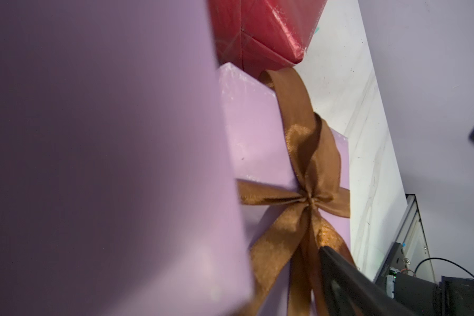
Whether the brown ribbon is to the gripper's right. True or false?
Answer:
True.
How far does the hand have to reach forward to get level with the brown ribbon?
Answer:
0.2 inches.
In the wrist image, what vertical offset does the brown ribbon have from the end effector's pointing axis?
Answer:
Up: 0.4 inches.
